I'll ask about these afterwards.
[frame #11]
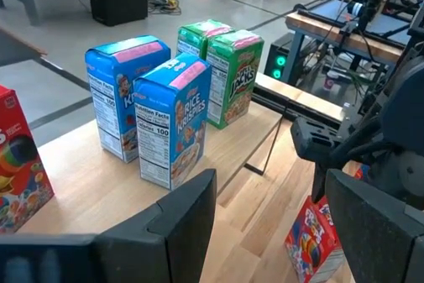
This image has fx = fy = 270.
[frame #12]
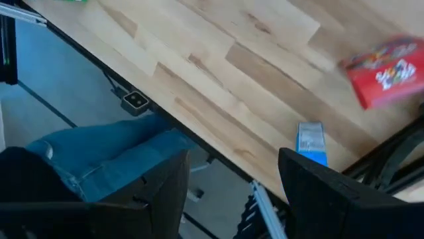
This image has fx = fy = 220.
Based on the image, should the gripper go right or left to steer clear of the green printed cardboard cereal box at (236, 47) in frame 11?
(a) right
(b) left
a

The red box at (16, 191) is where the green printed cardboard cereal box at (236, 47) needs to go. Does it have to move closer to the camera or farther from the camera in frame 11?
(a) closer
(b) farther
a

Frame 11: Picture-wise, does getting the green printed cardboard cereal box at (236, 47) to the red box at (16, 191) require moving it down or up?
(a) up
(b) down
b

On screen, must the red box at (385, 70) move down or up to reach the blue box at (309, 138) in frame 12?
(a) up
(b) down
b

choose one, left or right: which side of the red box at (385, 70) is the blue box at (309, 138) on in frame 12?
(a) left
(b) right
a

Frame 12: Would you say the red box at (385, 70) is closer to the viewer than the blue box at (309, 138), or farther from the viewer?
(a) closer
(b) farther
a

